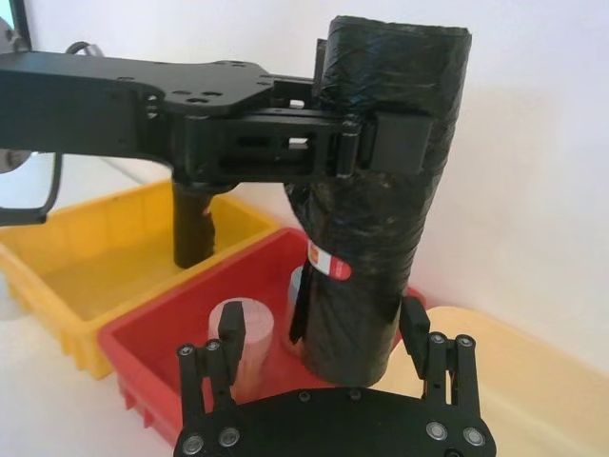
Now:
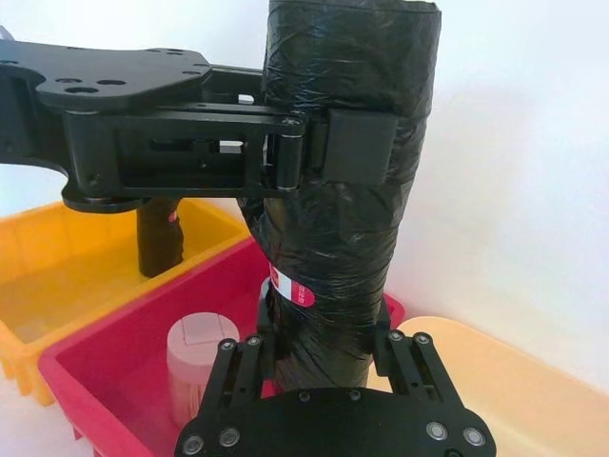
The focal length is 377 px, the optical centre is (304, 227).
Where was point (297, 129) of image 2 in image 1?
[355, 129]
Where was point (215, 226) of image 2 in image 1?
[245, 220]
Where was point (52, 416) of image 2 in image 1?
[105, 389]
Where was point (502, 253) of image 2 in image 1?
[520, 246]
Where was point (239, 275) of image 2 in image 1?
[268, 267]
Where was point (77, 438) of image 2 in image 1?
[128, 408]
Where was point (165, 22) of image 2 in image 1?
[199, 29]
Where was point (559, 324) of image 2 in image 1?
[575, 314]
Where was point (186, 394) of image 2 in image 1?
hidden
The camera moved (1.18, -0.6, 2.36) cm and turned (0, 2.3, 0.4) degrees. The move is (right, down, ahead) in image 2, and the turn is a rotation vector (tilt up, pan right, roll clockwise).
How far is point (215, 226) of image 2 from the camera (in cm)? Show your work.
Match in image 1: (245, 220)
Lens distortion: small
With the camera's turn undone = (245, 220) rotated by (0, -2.3, -0.4) degrees = (229, 220)
Shift in x = 229 - 215 = 14 px
Pixels from centre = 229 - 304 = -75 px
Depth = (focal length * move right - pixels from centre * move ahead) / shift = (377 * 1.18 - (-75) * 2.36) / 14 = (444.86 - (-177)) / 14 = 621.86 / 14 = 44.4 cm
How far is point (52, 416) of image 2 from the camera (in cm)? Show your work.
Match in image 1: (105, 389)
Lens distortion: small
With the camera's turn undone = (105, 389) rotated by (0, -2.3, -0.4) degrees = (86, 394)
Shift in x = 86 - 52 = 34 px
Pixels from centre = 86 - 304 = -218 px
Depth = (focal length * move right - pixels from centre * move ahead) / shift = (377 * 1.18 - (-218) * 2.36) / 34 = (444.86 - (-514.48)) / 34 = 959.34 / 34 = 28.2 cm
